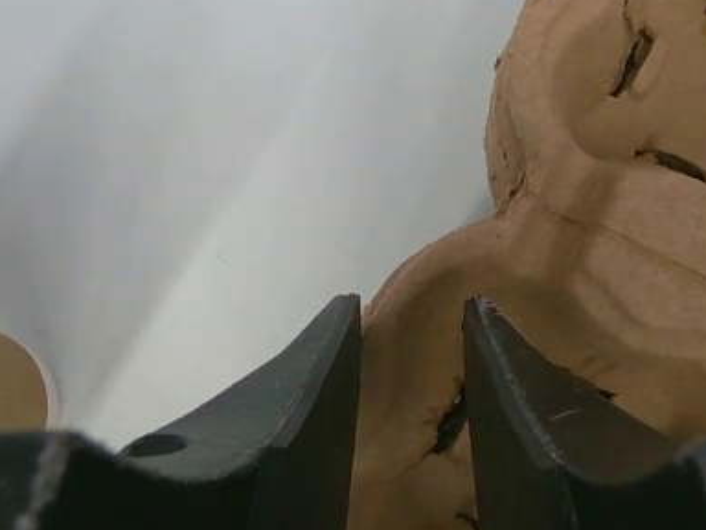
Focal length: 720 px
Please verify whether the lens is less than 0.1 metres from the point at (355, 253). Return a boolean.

false

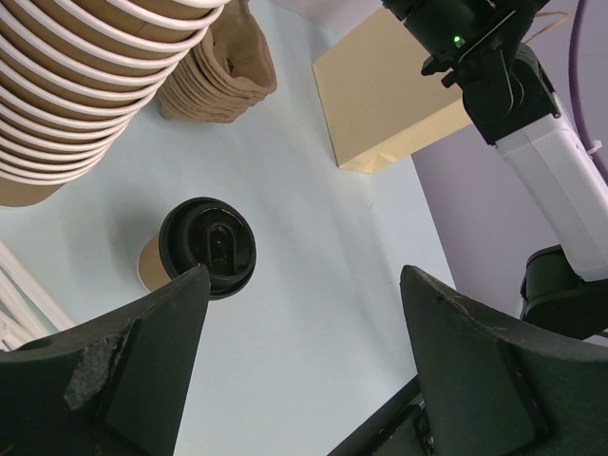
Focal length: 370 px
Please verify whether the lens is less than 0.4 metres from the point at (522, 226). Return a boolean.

false

